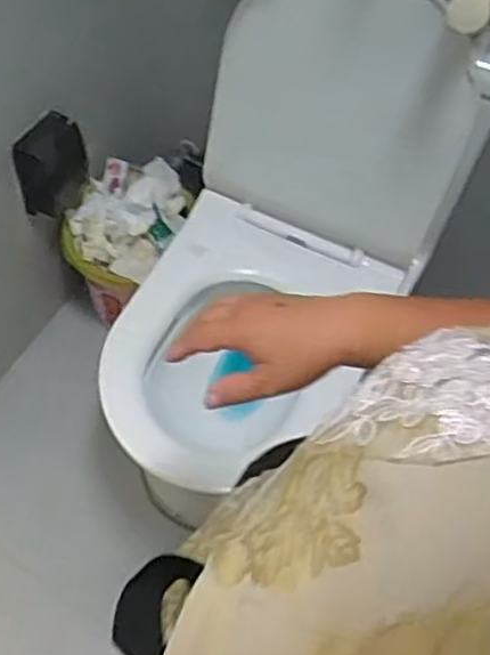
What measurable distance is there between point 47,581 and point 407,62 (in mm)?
1140

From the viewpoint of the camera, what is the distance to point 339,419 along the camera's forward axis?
362mm

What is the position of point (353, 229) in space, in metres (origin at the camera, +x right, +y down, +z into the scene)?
(0.182, -0.165, 1.256)

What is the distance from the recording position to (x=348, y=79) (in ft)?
3.625

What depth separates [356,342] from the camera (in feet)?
1.681

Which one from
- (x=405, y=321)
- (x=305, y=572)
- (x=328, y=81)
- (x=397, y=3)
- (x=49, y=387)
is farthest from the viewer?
(x=49, y=387)

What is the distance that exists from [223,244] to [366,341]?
73.4 centimetres

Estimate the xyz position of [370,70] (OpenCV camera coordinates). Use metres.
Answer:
(0.183, -0.375, 1.074)

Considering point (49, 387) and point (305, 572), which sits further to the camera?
point (49, 387)

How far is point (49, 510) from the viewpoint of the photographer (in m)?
1.477

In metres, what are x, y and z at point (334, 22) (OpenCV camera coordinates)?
(0.124, -0.422, 1.012)

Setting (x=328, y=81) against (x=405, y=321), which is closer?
(x=405, y=321)

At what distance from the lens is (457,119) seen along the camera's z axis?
41.01 inches

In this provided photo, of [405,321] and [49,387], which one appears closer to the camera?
[405,321]

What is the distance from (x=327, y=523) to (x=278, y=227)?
943 millimetres

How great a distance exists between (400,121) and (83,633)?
1105 mm

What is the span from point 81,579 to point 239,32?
105.8 cm

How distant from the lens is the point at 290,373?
524mm

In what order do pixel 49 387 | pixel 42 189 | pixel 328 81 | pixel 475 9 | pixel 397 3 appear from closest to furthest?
pixel 475 9 → pixel 397 3 → pixel 328 81 → pixel 42 189 → pixel 49 387

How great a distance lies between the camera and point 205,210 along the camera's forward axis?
4.022 feet

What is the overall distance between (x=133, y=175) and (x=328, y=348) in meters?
1.074

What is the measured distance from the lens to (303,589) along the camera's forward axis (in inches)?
11.66

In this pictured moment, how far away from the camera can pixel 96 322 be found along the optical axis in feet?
5.084
